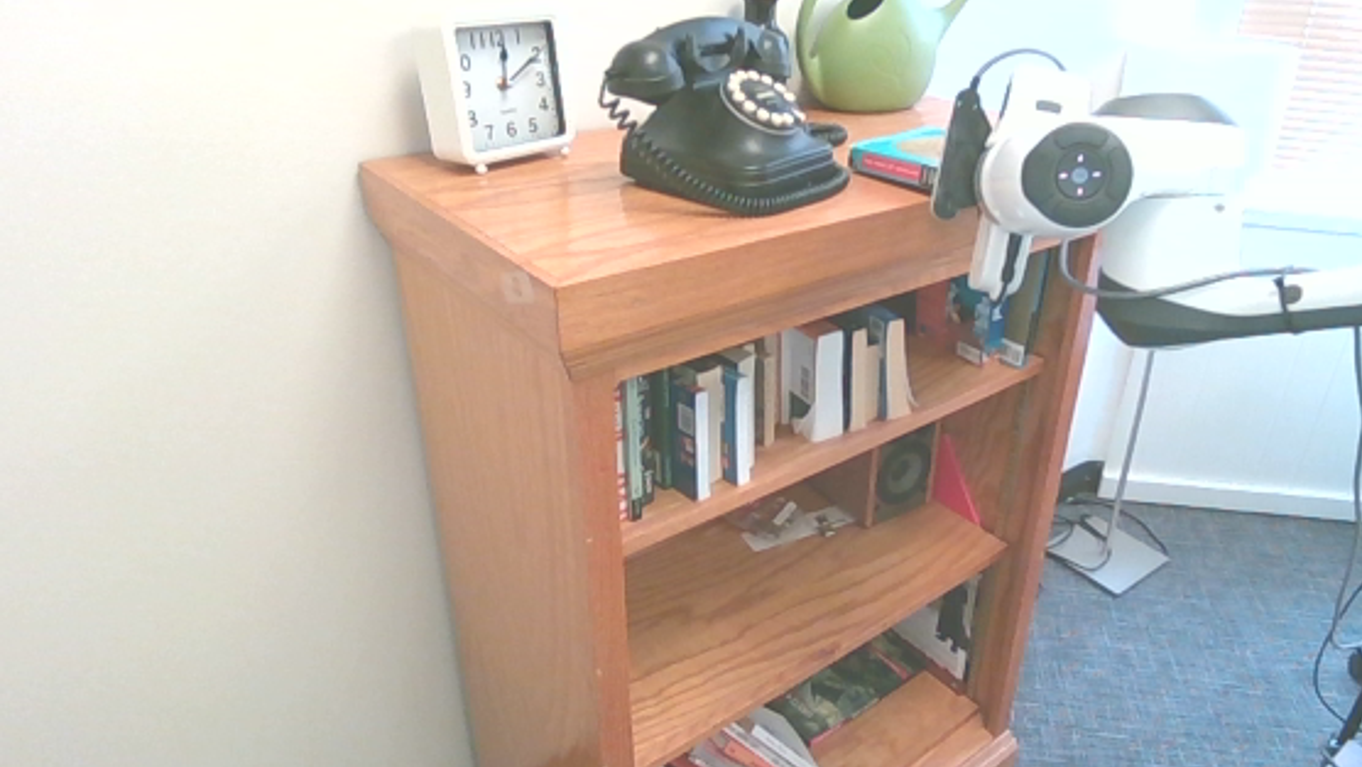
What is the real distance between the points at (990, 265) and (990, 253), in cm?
1.0
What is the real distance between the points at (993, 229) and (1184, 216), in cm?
18.2
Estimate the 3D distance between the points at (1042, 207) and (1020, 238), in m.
0.157
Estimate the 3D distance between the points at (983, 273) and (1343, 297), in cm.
28.5
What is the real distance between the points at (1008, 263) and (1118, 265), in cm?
12.0
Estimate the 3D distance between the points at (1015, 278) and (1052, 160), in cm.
19.7
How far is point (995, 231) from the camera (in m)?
0.826
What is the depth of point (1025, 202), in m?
0.665
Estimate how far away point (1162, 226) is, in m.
0.682
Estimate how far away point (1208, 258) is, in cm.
68.3
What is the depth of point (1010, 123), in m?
0.775
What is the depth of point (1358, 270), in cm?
62.7
